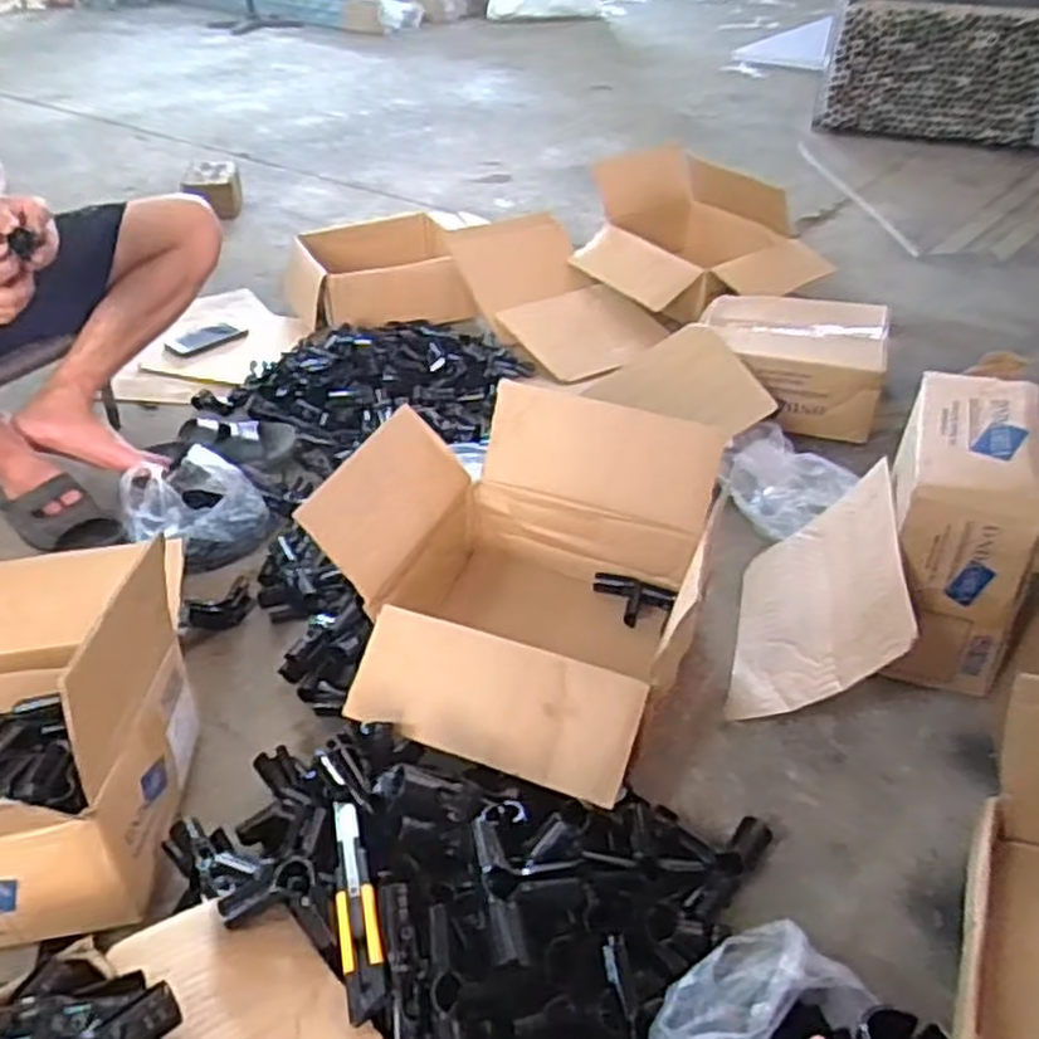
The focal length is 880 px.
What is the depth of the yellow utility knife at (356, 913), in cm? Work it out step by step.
Opposite edges: (344, 801), (369, 1020)
Real size across the view ≈ 18.3 cm
Size in the image = √((369 - 344)² + (1020 - 801)²) = 220 px
Depth = focal length · real size / size in the image = 880 · 18.3 / 220 = 73.2 cm
